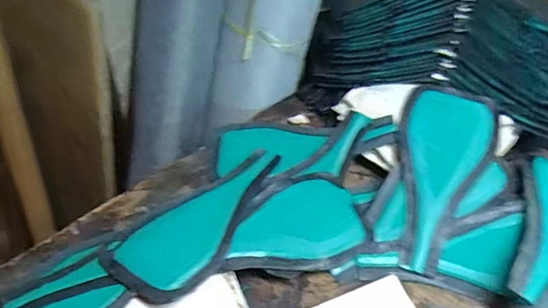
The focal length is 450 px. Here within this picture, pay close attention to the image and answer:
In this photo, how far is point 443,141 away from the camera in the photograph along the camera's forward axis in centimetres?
48.5

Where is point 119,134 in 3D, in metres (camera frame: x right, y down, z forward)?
(-0.244, -0.030, 0.705)

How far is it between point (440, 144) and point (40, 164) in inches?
29.11

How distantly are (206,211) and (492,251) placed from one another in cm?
27.7

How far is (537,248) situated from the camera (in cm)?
39.2

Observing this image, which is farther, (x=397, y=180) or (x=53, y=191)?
(x=53, y=191)

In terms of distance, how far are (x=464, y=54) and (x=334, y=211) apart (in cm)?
23.9

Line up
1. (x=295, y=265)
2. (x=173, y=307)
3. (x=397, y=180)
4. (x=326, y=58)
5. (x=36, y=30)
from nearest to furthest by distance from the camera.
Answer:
(x=173, y=307) → (x=295, y=265) → (x=397, y=180) → (x=326, y=58) → (x=36, y=30)

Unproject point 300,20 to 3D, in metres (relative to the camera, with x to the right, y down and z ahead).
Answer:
(0.033, -0.167, 0.560)

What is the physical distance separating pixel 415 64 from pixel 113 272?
1.296ft

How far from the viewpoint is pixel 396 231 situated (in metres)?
0.45

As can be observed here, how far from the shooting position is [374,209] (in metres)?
0.46

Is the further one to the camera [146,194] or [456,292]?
[146,194]

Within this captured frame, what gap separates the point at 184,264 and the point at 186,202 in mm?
84

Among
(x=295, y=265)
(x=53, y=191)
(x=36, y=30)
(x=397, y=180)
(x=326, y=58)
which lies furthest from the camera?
(x=53, y=191)

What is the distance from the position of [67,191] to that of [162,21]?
1.496ft

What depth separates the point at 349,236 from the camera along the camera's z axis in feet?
1.44

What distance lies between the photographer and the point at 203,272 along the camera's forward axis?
386 millimetres

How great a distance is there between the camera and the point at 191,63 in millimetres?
553

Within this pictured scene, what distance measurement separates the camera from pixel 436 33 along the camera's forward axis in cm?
50.9

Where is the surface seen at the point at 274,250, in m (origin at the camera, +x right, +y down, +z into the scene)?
(0.000, 0.090, 0.417)

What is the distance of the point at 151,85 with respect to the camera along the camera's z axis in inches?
23.01
